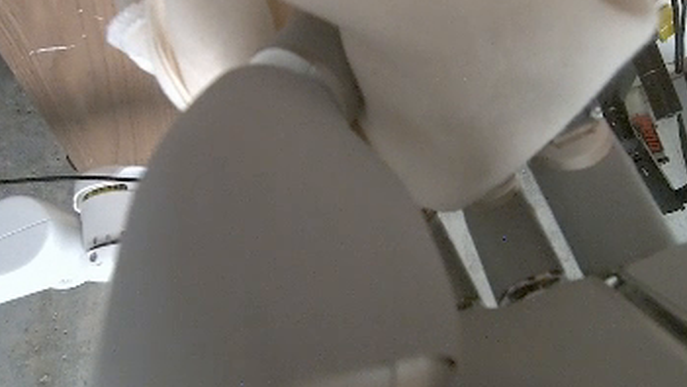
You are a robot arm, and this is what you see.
How distant is the spot at x=611, y=108 from the spot at x=77, y=165? Answer in cm. Roughly is fine. Answer in a sentence. Answer: The Euclidean distance from the spot at x=77, y=165 to the spot at x=611, y=108 measures 91 cm.
camera to the spot at x=611, y=108 distance pls
Answer in cm. Roughly is fine. Answer in a sentence. Answer: Along the camera's viewing axis, the spot at x=611, y=108 is 83 cm out.
Give me the direct distance from the spot at x=61, y=237 to the spot at x=71, y=260. Answer in cm. Roughly is fine. Answer in a sentence. Answer: The distance of the spot at x=61, y=237 from the spot at x=71, y=260 is about 2 cm.
Say how far the spot at x=44, y=137 is from the spot at x=141, y=122. Answer in cm. Roughly is fine. Answer in a sentence. Answer: Measured point to point, the spot at x=44, y=137 and the spot at x=141, y=122 are 44 cm apart.
Need depth of the spot at x=141, y=122 from the camera. Answer in cm. Roughly is fine. Answer in a sentence. Answer: In this image, the depth of the spot at x=141, y=122 is roughly 53 cm.
Say which is nearer to the lens: the spot at x=2, y=317 or the spot at x=77, y=165. Answer in a sentence. Answer: The spot at x=2, y=317 and the spot at x=77, y=165 differ in depth, and the closer of them is the spot at x=77, y=165.
what depth is the spot at x=61, y=237 at
Answer in cm. Roughly is fine. Answer in a sentence. Answer: The depth of the spot at x=61, y=237 is 35 cm.
